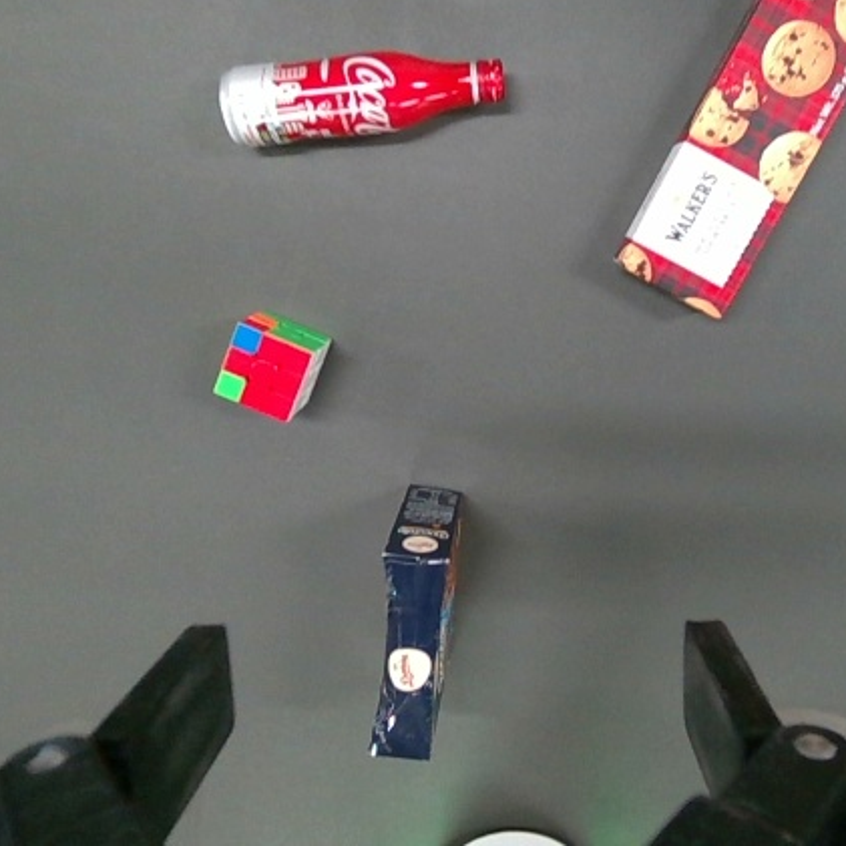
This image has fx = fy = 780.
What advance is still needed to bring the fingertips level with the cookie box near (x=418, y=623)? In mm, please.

That'd be 264 millimetres.

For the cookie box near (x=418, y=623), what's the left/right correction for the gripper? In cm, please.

That's 3.7 centimetres left.

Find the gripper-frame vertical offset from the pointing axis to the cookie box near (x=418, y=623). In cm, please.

The gripper should go 13.6 centimetres down.

